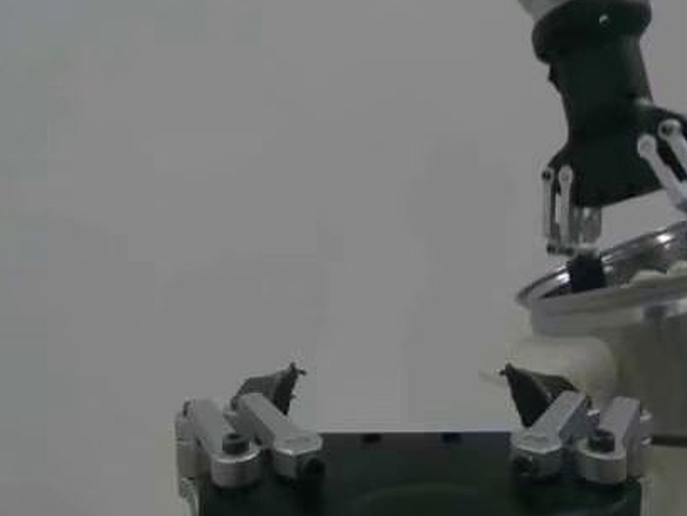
The distance from the surface at x=250, y=120 to the surface at x=571, y=44 is 36.9 centimetres.
In camera coordinates, the surface at x=7, y=285 has a depth of 58.7 centimetres.
The estimated depth of the surface at x=571, y=243 from the camera is 34.5 centimetres.
Of the surface at x=662, y=120 and the surface at x=302, y=69, the one with the larger depth is the surface at x=302, y=69.
The actual distance between the surface at x=662, y=120 and the surface at x=571, y=243 is close to 9.0 centimetres.
Of the surface at x=250, y=120 and the surface at x=571, y=44, the one sitting further away is the surface at x=250, y=120.
From where the picture was taken, the surface at x=22, y=456 is about 58.9 centimetres away.
